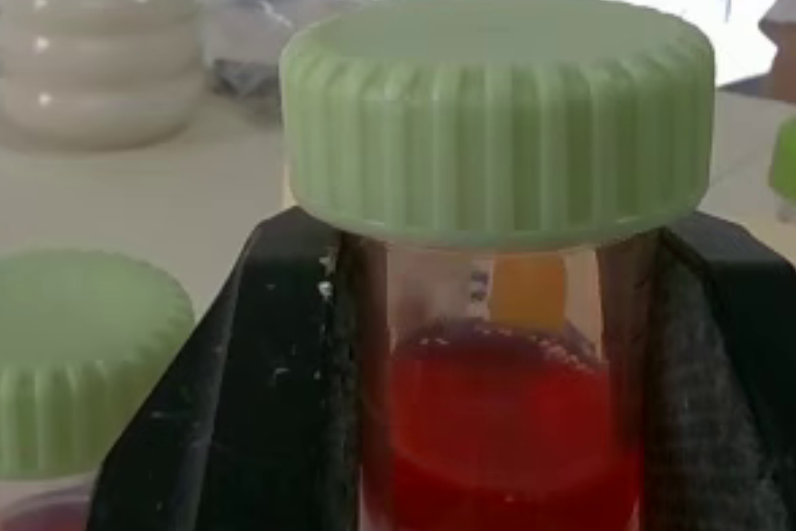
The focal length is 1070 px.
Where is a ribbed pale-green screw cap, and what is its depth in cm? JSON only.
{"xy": [513, 123], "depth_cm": 6.8}
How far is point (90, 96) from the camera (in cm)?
49.7
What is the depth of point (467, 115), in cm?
6.9
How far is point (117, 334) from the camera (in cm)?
12.2
